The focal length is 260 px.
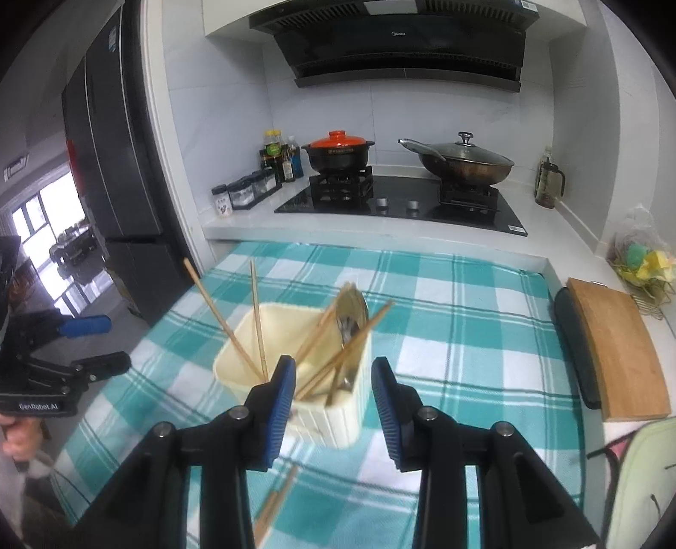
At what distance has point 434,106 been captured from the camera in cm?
83.2

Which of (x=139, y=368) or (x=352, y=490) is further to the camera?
(x=139, y=368)

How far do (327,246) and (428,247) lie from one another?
25.5cm

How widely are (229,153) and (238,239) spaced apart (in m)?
0.370

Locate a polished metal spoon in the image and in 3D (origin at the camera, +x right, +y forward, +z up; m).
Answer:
(351, 312), at (0.015, 0.283, -0.041)

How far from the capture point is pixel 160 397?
339 millimetres

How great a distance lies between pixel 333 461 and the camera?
0.262 m

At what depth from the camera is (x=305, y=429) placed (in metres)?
0.251

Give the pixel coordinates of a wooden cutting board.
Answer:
(614, 352)

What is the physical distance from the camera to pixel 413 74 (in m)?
0.725

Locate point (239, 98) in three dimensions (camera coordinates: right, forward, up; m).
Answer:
(-0.384, 0.828, 0.716)

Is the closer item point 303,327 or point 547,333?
point 303,327

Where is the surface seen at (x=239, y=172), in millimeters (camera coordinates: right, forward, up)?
(-383, 929, 407)

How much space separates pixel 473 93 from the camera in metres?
0.738

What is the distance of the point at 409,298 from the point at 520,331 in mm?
229

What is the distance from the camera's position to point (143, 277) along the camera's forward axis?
1066 mm

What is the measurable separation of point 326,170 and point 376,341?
61.8 centimetres

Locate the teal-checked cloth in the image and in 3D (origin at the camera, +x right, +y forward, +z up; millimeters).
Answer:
(465, 339), at (214, 395, -106)

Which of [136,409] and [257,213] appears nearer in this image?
[136,409]

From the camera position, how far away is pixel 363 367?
0.263 m
